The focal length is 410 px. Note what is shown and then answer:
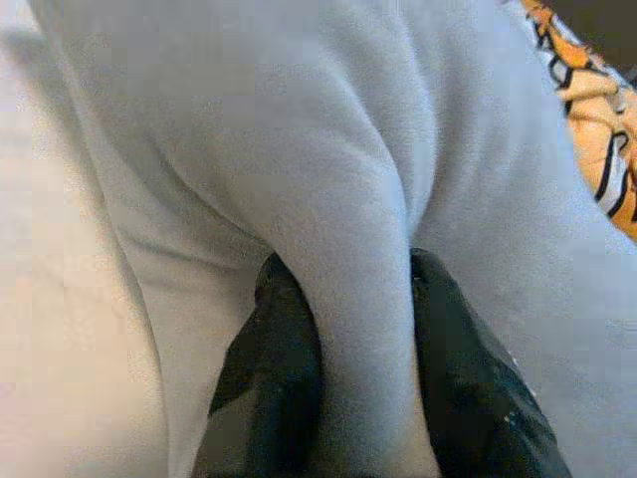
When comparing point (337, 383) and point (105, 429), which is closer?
point (337, 383)

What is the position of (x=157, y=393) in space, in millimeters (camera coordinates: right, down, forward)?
(-62, 58, 152)

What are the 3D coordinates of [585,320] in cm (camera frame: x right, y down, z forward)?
(6.8, 2.1, 10.5)

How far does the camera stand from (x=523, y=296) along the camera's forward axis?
107 mm

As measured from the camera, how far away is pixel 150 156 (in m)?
0.11

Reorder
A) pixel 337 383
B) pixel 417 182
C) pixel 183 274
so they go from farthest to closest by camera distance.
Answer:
pixel 183 274, pixel 417 182, pixel 337 383

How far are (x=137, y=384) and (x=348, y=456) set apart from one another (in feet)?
0.39

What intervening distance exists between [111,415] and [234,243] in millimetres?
89

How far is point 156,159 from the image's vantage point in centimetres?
11.1

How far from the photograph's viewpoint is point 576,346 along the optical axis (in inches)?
4.05

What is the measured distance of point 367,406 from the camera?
6.2cm

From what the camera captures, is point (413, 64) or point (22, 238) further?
point (22, 238)

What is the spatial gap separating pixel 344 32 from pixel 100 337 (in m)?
0.14

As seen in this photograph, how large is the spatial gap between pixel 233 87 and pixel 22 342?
0.13 m

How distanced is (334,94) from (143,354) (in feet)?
0.42

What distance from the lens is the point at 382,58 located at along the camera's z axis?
9.0 cm

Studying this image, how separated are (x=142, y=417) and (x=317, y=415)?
0.370ft

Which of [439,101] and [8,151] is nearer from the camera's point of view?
[439,101]

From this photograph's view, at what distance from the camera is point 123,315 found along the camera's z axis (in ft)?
0.54

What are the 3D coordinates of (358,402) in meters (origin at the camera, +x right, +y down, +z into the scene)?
(0.005, 0.025, 0.062)

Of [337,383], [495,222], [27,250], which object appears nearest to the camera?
[337,383]

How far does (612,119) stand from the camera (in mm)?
372

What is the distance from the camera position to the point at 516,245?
11.0cm
